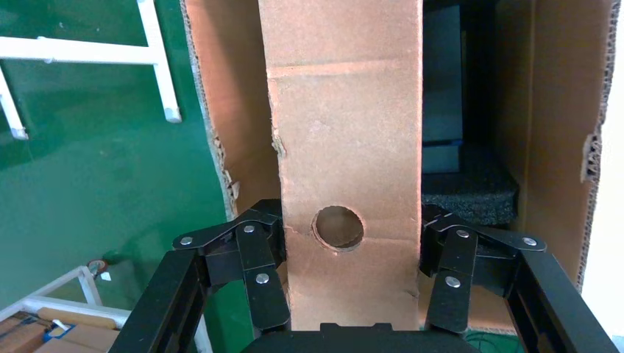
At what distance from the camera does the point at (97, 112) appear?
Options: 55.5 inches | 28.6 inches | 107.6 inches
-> 55.5 inches
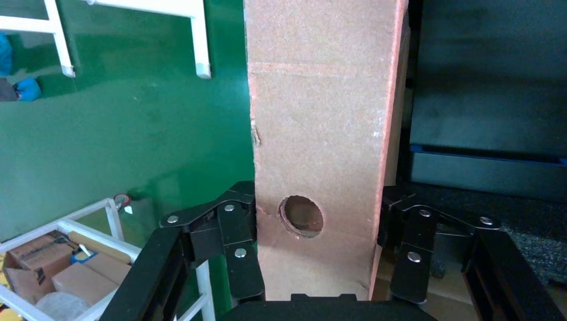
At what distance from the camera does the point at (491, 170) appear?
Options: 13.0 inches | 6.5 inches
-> 13.0 inches
